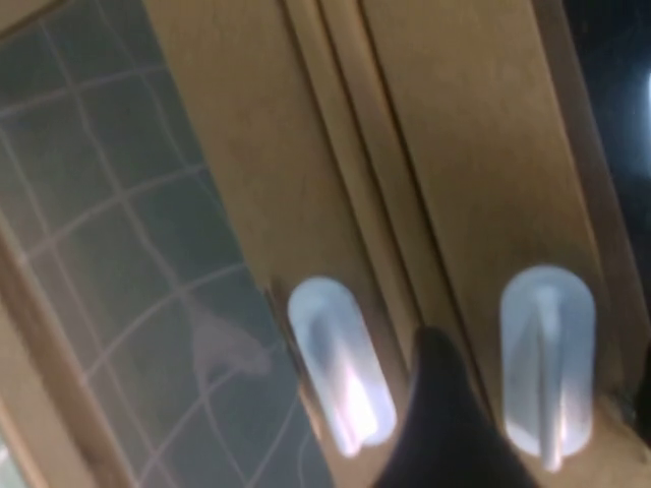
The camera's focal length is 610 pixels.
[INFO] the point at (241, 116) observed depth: 4.5 inches
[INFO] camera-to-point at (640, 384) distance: 4.5 inches
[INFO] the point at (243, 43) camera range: 4.3 inches
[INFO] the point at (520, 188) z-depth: 4.1 inches
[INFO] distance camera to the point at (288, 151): 4.5 inches
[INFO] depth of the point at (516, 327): 4.3 inches
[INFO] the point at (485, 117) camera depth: 4.0 inches
